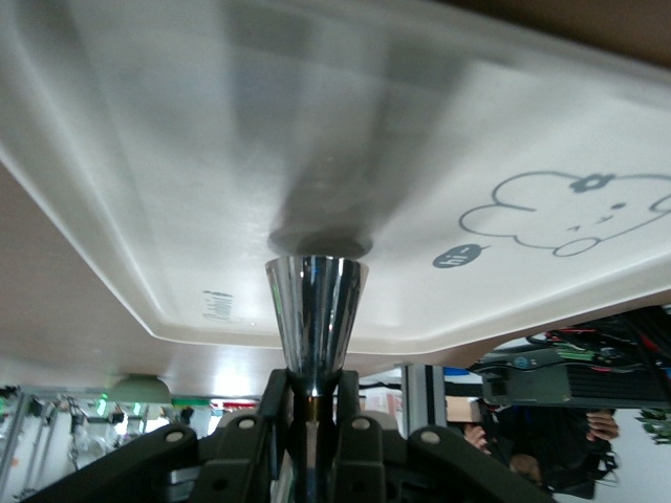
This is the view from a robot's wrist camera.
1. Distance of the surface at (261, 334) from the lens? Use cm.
The surface at (261, 334) lies at roughly 33.8 cm from the camera.
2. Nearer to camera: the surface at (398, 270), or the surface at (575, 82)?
Between the surface at (398, 270) and the surface at (575, 82), the lens is nearest to the surface at (575, 82).
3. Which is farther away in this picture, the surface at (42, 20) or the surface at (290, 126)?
Between the surface at (42, 20) and the surface at (290, 126), the greater distance from the camera belongs to the surface at (290, 126).
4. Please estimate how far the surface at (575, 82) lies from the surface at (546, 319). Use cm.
Straight-line distance, the surface at (575, 82) to the surface at (546, 319): 16.7 cm.
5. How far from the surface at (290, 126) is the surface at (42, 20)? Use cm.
A string stretched from the surface at (42, 20) to the surface at (290, 126) would measure 4.8 cm.
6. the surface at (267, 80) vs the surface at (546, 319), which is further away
When the surface at (267, 80) and the surface at (546, 319) are compared by camera distance, the farther is the surface at (546, 319).
